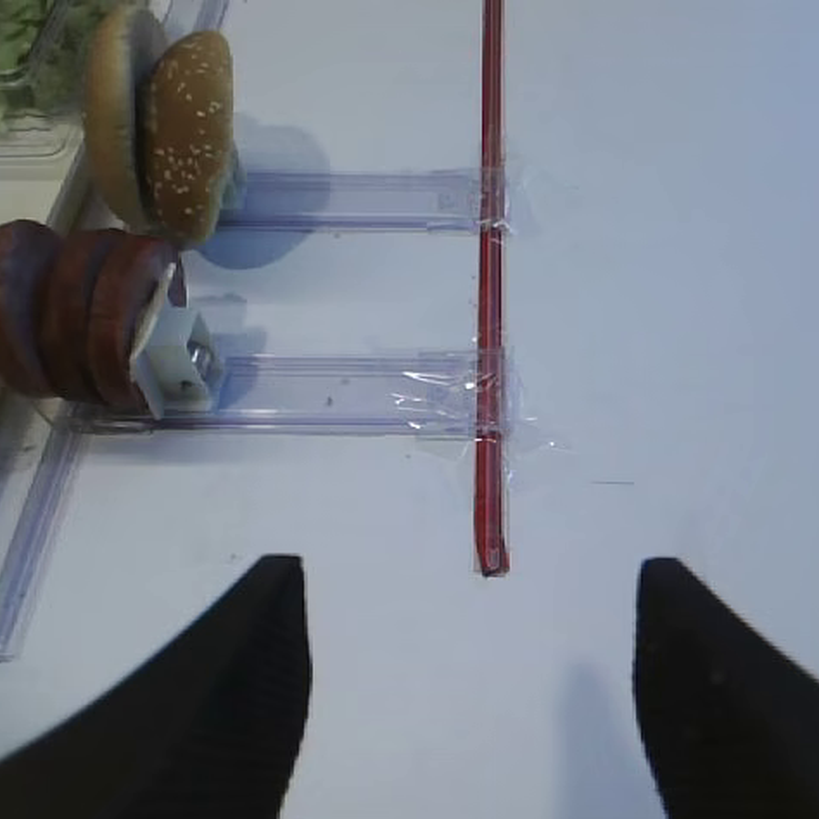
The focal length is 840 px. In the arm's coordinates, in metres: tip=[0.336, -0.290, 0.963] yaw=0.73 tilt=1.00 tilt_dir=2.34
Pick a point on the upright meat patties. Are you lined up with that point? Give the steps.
Upright meat patties: at (63, 311)
Going straight down, the gripper lands at: (492, 804)
Error right in the picture ≈ -0.134 m
Error up in the picture ≈ 0.135 m
Picture right, in the arm's axes = (cos(yaw), sin(yaw)) = (cos(0.73), sin(0.73)) = (0.745, 0.667)
Picture up, in the arm's axes = (-sin(yaw), cos(yaw)) = (-0.667, 0.745)
Move = error right · picture right + error up · picture up = -0.134 · (0.745, 0.667) + 0.135 · (-0.667, 0.745) = (-0.190, 0.011) m
Goal = tip + move = (0.336, -0.290) + (-0.190, 0.011) = (0.146, -0.279) m
Distance to move = √((-0.190)² + 0.011²) = 0.190 m
Lined up (within 0.02 m)? 0.190 ≥ 0.02, so no
